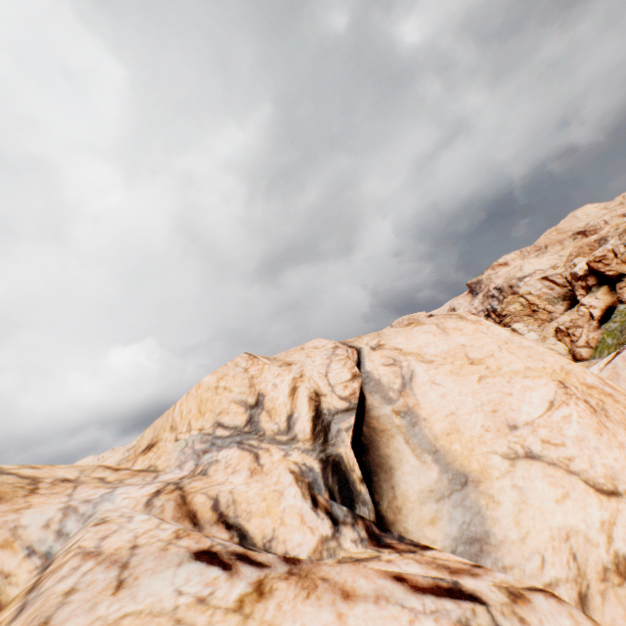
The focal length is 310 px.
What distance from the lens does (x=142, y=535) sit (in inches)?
160

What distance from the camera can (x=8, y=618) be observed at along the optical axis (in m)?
3.15

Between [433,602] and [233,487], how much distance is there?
3.61 meters

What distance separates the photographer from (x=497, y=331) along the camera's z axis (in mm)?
12680

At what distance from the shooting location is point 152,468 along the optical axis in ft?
21.5

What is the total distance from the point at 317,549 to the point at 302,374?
426 cm

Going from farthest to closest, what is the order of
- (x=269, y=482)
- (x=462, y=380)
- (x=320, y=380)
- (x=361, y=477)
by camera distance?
1. (x=462, y=380)
2. (x=320, y=380)
3. (x=361, y=477)
4. (x=269, y=482)

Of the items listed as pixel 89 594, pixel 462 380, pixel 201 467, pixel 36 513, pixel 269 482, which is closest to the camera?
pixel 89 594

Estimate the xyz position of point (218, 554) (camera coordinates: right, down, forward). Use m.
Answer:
(-1.15, 2.95, 3.82)

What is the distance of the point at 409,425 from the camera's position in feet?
29.0

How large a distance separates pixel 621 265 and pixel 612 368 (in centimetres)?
3648

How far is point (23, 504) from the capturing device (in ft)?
14.7

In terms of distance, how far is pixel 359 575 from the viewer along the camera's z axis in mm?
3602

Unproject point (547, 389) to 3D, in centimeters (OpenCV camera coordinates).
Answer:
(706, 232, 944)

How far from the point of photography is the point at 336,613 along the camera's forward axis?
3.03 m

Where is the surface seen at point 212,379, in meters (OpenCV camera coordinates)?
(-2.72, 1.79, 8.50)

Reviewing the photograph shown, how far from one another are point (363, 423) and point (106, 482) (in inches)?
241

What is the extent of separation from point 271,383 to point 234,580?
4874mm

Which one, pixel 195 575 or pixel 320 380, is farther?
pixel 320 380

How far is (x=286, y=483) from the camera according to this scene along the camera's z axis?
593 cm

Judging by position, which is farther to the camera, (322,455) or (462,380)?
(462,380)

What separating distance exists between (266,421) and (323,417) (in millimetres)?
1373

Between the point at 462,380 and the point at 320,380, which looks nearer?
the point at 320,380
